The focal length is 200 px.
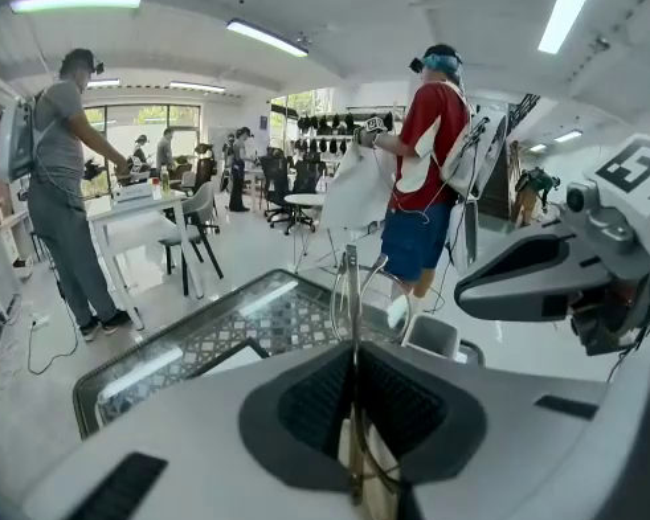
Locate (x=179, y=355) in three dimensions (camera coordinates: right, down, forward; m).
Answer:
(-0.302, 0.198, 0.352)

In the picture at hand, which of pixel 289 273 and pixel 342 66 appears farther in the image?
pixel 342 66

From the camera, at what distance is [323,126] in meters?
3.137

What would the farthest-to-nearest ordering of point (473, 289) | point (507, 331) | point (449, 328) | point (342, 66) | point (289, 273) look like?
point (342, 66), point (507, 331), point (289, 273), point (449, 328), point (473, 289)

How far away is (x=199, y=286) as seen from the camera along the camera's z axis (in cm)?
144.0

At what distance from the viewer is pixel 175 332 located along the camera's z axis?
1.292ft

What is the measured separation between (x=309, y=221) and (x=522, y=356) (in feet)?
9.715

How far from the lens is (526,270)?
0.309ft

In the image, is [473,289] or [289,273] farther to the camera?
[289,273]

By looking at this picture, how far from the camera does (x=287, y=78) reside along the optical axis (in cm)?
322.0

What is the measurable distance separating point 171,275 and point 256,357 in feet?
6.302

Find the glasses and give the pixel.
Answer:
(351,287)

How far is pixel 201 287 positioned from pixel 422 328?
1.618 metres

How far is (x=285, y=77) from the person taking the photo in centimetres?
318.0

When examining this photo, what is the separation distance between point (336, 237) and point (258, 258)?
112.7 cm

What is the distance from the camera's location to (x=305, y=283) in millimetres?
601

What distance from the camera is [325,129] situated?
3.155m

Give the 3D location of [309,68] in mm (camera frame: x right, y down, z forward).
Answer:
(-405, -3502, 2746)
